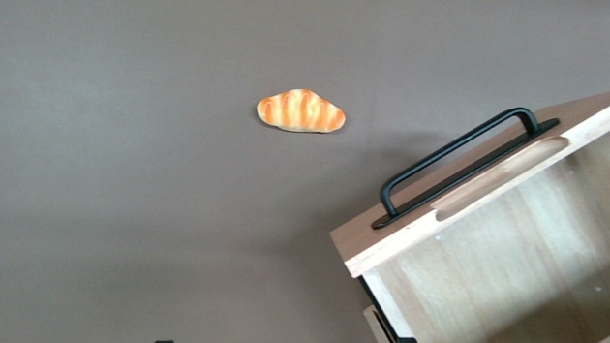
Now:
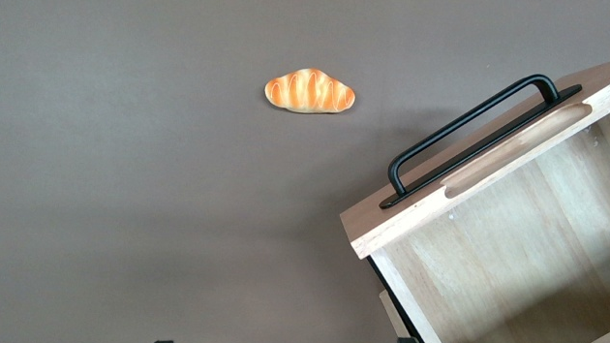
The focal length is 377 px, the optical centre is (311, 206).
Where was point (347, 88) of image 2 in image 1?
[337, 109]
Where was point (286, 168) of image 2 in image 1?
[275, 184]
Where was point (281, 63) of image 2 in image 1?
[273, 82]
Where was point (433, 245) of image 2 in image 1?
[420, 265]
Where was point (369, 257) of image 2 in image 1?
[361, 276]
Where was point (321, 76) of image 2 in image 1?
[313, 96]
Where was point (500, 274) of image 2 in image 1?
[482, 294]
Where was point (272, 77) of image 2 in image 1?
[265, 95]
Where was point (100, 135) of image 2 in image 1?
[88, 145]
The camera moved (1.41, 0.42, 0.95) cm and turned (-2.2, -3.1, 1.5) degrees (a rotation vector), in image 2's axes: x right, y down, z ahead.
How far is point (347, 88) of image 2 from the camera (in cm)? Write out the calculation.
Same point in image 1: (337, 109)
Lens distortion: small
With the camera's turn undone = (337, 109) rotated by (2.2, 3.1, -1.5) degrees = (355, 92)
Shift in x = 355 - 347 = 8 px, too small to triangulate
Estimated depth ~ 57.1 cm
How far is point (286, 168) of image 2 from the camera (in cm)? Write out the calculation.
Same point in image 1: (275, 184)
Lens distortion: small
With the camera's turn undone = (275, 184) rotated by (2.2, 3.1, -1.5) degrees = (295, 170)
Shift in x = 295 - 286 = 9 px, too small to triangulate
Estimated depth ~ 60.0 cm
